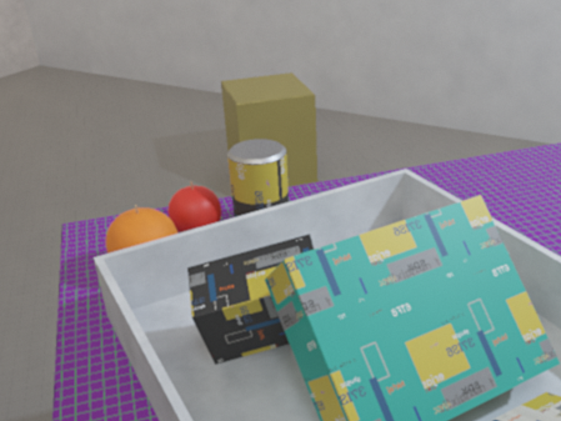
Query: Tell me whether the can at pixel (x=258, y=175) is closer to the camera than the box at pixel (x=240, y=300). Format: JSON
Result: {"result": false}
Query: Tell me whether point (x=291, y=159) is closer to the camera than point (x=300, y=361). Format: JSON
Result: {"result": false}
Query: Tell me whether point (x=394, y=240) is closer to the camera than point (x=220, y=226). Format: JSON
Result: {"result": true}
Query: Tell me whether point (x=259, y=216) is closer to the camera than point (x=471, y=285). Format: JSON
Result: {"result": false}
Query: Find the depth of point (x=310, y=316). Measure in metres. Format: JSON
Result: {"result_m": 0.479}
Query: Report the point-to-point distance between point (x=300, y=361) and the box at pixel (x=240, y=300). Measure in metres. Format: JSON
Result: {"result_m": 0.086}
